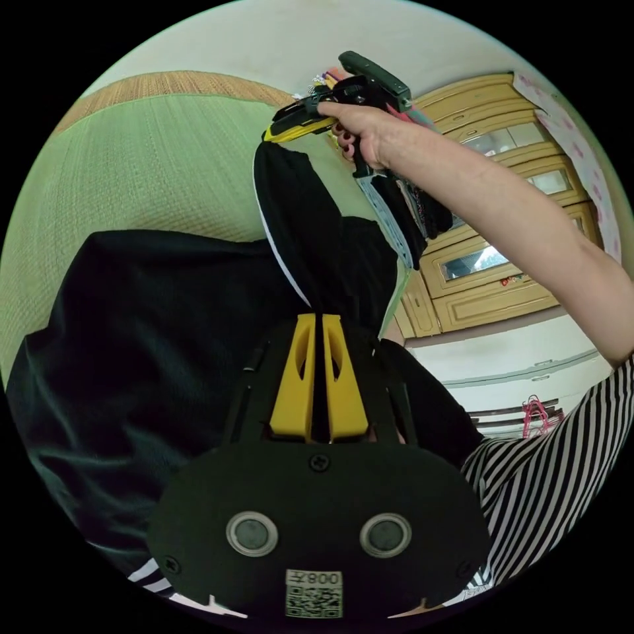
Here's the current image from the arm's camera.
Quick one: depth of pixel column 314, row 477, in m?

0.044 m.

